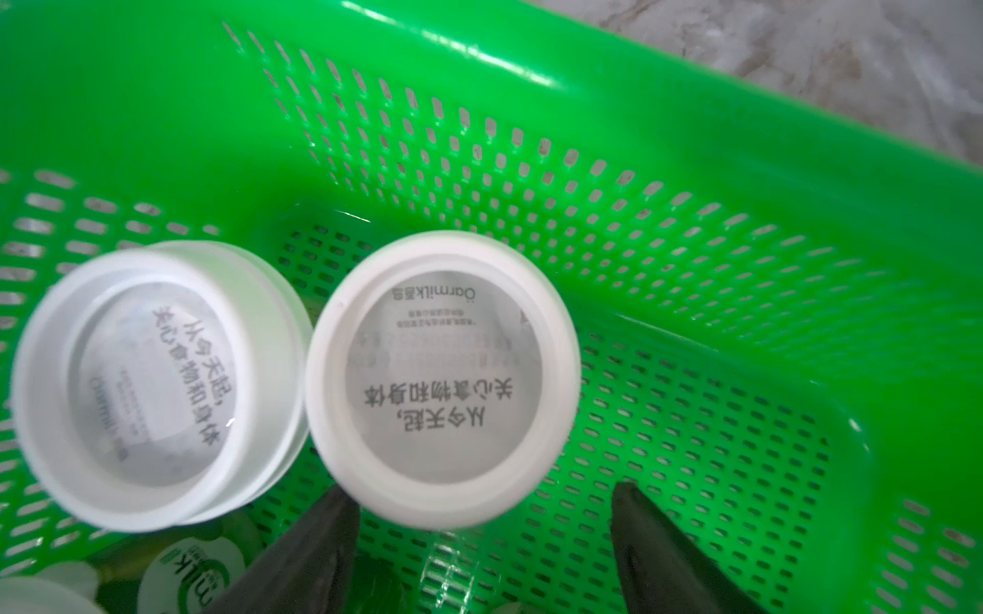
### To point the jaws dead-on at the white lid at (442,380), how much should they move horizontally and vertically in the gripper's frame?
Correction is 1.2 cm to the left and 3.1 cm up.

### how much further forward from the jaw tips to the green basket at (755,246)
Roughly 2.7 cm ahead of the tips.

### Which way should I jog the tool to line it up with the green basket, left or right?
Right!

